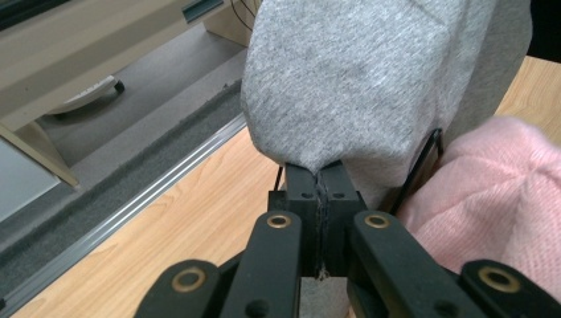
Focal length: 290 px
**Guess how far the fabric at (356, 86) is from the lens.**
The camera is 0.097 m from the fabric at (356, 86).

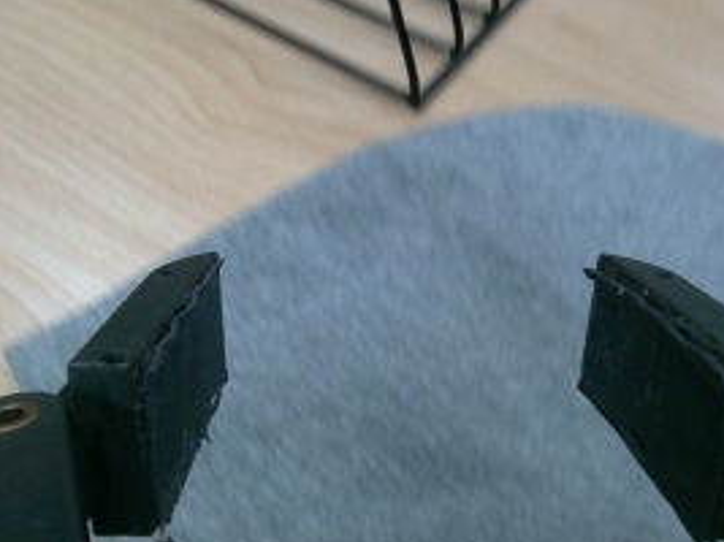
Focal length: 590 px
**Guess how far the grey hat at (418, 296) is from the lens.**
The camera is 0.165 m from the grey hat at (418, 296).

